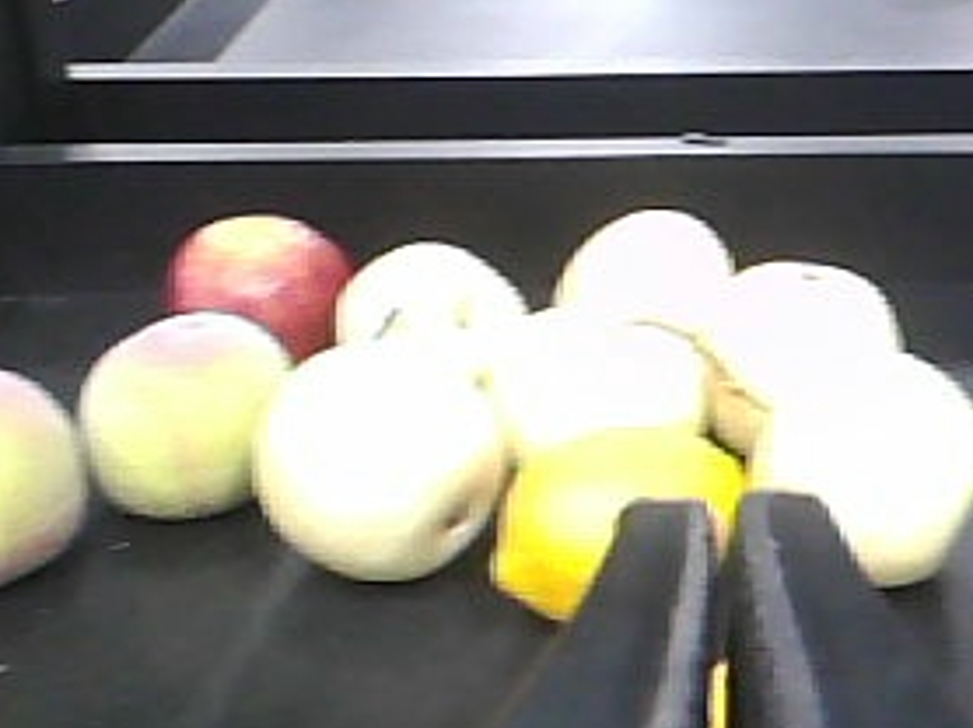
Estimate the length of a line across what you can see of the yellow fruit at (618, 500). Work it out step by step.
True span: about 8.5 cm
Edges: (496, 560), (722, 450)
Span in the image = sqrt((722 - 496)^2 + (560 - 450)^2) = 251 px
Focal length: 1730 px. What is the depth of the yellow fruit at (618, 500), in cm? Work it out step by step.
Distance = focal length * true span / span in the image = 1730 * 8.5 / 251 = 58.6 cm
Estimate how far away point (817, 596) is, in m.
0.100
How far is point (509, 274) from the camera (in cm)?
84.5
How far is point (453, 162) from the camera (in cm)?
82.1
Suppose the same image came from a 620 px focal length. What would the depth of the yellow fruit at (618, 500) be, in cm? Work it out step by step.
Distance = focal length * true span / span in the image = 620 * 8.5 / 251 = 21.0 cm
